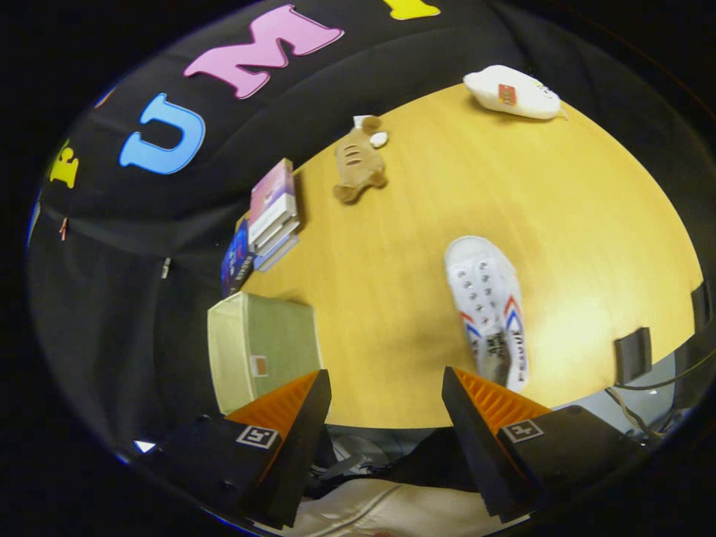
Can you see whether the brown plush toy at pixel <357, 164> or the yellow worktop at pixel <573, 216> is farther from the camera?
the brown plush toy
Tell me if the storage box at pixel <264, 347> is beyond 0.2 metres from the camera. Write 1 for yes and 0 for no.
1
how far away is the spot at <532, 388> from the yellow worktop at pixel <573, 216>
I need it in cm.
~27 centimetres
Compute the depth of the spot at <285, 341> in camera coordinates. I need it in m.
~0.40 metres
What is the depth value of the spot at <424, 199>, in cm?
~40 centimetres
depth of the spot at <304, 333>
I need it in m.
~0.44 metres
